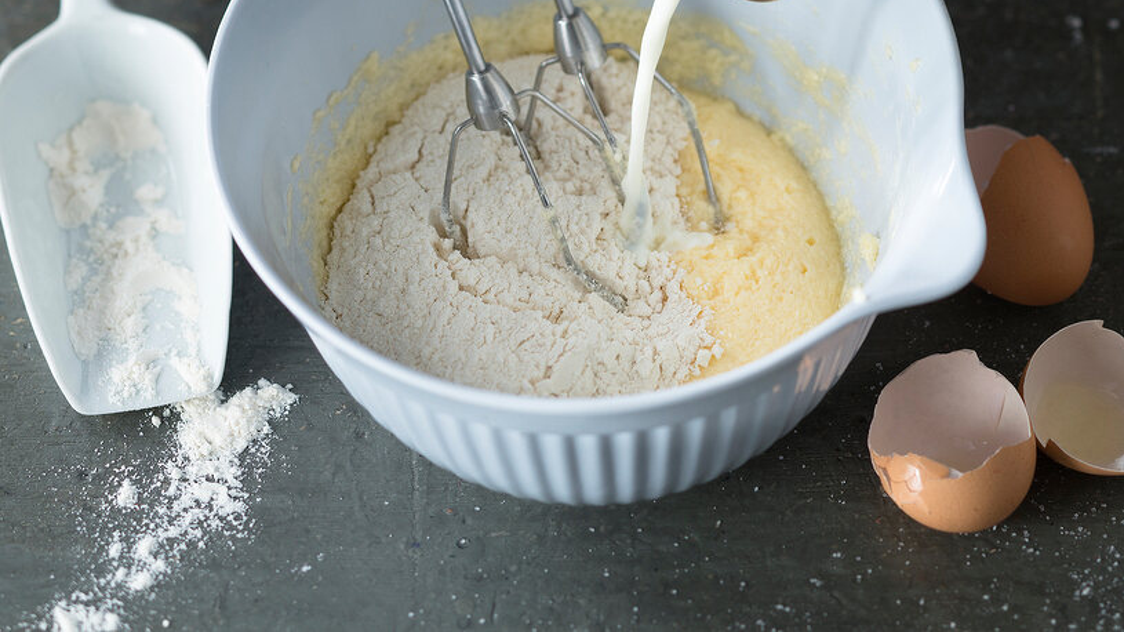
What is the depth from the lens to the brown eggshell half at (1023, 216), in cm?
77.5
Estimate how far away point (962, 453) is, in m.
0.737
